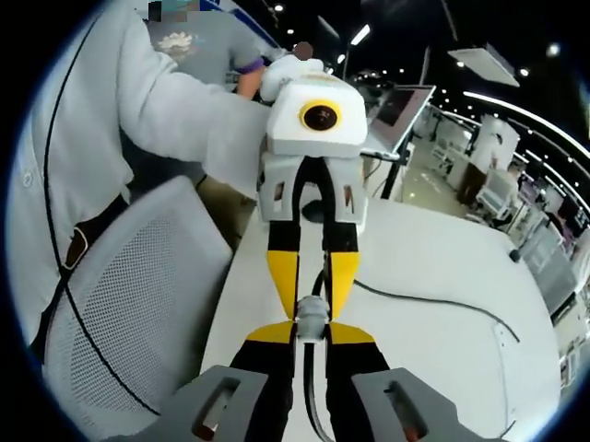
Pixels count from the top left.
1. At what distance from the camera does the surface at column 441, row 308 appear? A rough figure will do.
29cm.
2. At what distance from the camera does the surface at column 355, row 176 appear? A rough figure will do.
15cm.
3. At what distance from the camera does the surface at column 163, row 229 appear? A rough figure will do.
22cm.
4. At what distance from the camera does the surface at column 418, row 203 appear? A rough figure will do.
231cm.
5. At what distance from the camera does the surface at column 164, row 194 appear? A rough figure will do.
21cm.
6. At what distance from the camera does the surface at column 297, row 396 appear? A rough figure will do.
18cm.
